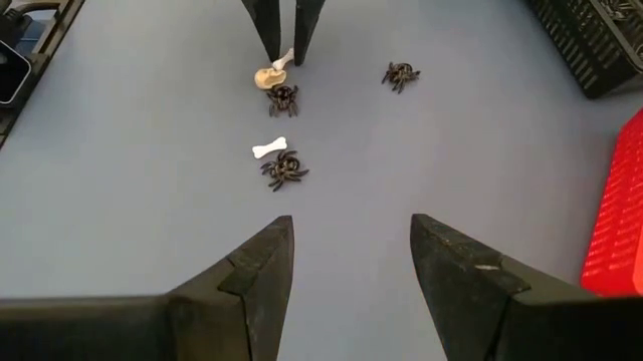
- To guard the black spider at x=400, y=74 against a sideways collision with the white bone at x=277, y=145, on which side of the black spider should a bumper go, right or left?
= left
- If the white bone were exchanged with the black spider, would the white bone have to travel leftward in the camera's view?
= no
